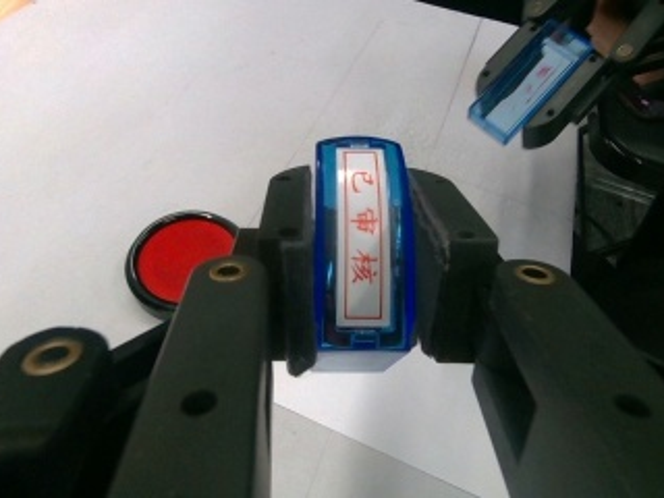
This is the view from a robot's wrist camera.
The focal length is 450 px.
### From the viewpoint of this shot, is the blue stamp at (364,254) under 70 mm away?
No.

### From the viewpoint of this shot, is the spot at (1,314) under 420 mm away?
Yes.

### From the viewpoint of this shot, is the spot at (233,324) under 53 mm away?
No.

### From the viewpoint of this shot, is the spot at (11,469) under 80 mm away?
Yes.

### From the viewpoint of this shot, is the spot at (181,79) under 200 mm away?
No.

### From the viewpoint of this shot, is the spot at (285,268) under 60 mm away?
No.

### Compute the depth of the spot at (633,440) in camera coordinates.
49 mm.

